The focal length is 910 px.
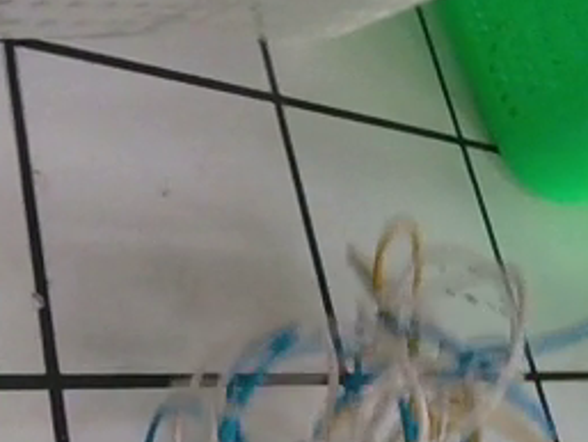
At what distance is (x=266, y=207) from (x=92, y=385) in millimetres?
93

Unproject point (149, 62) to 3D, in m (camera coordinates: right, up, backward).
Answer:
(-0.045, 0.049, -0.283)

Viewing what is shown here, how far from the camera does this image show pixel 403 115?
363mm

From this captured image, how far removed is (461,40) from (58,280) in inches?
9.22

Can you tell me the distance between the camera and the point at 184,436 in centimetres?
23.1

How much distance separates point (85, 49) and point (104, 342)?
0.092m

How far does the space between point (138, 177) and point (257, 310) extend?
5.2 cm

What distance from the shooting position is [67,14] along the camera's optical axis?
233 mm

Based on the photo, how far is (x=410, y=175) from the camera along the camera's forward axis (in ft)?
1.144

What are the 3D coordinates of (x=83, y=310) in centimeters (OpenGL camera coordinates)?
(-5.4, -2.3, -22.7)

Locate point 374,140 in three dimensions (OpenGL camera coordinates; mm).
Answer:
(29, 29, -344)

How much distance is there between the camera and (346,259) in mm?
302

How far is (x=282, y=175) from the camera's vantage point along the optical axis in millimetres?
301

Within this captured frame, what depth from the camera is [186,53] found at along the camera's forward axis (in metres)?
0.296

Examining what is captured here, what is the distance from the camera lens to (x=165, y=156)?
0.886 feet

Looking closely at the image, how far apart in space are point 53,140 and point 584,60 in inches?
7.97

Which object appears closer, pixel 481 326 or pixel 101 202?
pixel 101 202

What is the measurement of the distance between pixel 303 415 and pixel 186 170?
80 millimetres

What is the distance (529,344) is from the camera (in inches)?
13.83
